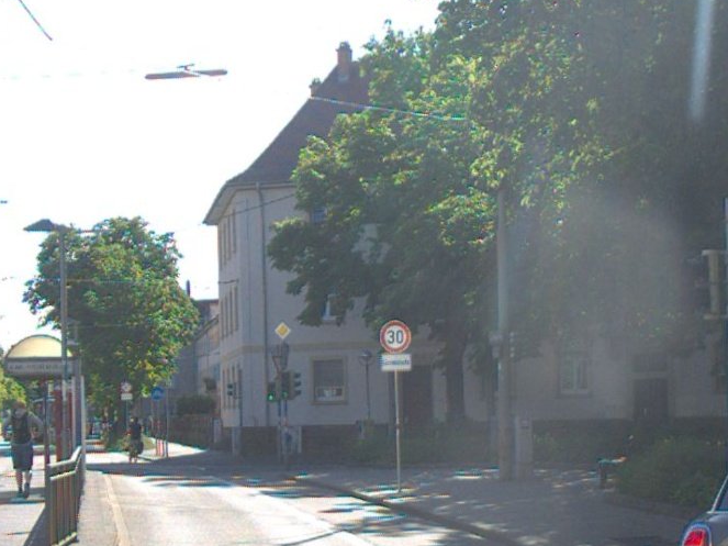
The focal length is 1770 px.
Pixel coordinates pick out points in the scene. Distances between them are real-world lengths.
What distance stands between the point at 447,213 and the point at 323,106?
72.1 feet

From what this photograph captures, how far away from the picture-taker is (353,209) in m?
62.7

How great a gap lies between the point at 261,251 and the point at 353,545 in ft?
161

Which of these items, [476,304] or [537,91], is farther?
[476,304]

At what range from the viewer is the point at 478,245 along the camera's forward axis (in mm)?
44181

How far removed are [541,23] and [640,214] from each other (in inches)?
137

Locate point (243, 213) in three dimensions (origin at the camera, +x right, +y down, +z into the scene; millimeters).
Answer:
(-4765, -2218, 70398)

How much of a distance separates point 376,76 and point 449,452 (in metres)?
21.2

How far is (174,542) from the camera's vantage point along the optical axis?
73.1 feet

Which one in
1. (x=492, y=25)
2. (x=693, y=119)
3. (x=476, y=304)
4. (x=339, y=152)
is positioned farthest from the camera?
(x=339, y=152)

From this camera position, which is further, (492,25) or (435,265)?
(435,265)

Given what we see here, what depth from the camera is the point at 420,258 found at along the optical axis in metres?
51.9

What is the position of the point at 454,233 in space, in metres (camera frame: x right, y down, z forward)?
(2.31, -0.94, 45.80)

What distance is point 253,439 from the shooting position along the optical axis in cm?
6967

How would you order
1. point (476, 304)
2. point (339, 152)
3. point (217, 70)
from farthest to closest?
point (339, 152) > point (476, 304) > point (217, 70)

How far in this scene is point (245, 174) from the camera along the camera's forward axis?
70587mm

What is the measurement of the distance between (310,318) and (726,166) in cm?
4213

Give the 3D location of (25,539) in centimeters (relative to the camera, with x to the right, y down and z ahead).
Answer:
(-391, 293, 2026)

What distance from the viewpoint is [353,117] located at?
212ft

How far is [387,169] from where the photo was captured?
61.0m

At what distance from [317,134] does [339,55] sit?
32.3 feet

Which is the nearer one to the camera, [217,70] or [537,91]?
[537,91]

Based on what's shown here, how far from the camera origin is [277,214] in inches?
2761
